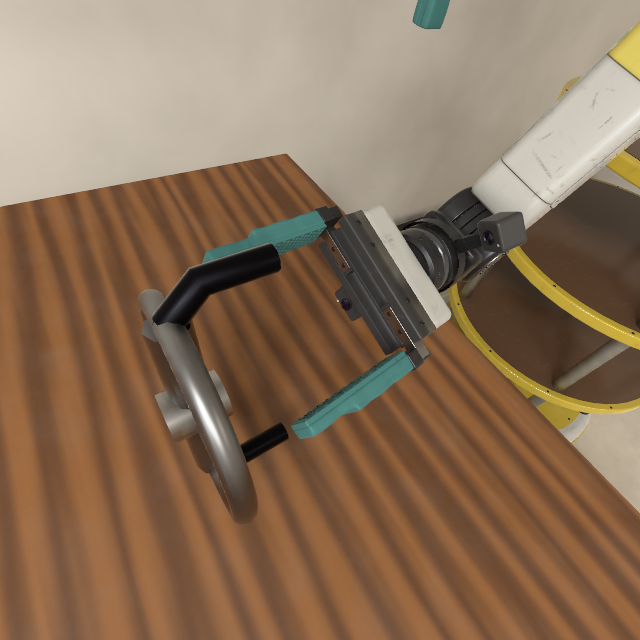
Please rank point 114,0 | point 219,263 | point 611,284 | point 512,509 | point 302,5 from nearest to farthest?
point 219,263 → point 512,509 → point 114,0 → point 611,284 → point 302,5

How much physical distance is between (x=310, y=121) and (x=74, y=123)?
570 millimetres

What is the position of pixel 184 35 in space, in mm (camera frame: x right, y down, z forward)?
(-265, -556, 708)

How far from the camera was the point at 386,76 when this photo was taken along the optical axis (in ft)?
3.416

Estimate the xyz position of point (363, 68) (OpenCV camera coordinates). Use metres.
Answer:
(0.118, -0.682, 0.981)

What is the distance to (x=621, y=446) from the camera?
126.6 centimetres

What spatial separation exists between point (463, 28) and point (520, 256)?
0.815 meters

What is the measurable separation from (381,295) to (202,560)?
24.6cm

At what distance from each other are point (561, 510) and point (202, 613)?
12.64 inches

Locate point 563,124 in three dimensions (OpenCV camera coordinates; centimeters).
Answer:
(20.0, -16.0, 29.7)

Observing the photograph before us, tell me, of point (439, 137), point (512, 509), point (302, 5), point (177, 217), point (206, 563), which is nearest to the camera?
point (206, 563)

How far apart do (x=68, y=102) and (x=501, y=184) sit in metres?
0.786

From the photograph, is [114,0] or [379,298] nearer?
[379,298]

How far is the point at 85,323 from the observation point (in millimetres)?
379

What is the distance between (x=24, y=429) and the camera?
0.309 metres

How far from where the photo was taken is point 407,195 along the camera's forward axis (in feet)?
5.070

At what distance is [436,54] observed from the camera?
108.3 centimetres

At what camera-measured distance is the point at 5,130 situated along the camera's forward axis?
26.09 inches

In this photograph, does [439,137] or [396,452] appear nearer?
[396,452]

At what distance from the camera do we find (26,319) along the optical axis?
1.218ft

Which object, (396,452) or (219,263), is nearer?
(219,263)

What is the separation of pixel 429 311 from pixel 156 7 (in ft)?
2.535

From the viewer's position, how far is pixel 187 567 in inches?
10.63
